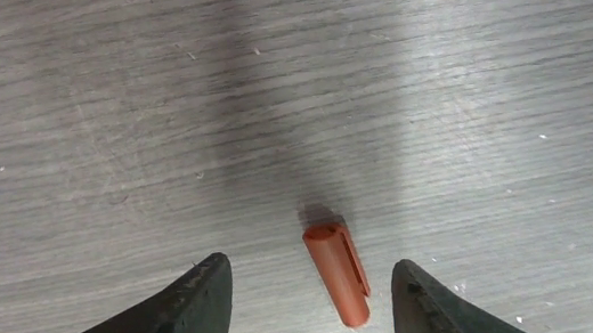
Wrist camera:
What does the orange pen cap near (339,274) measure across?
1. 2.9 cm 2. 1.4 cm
2. 1.4 cm
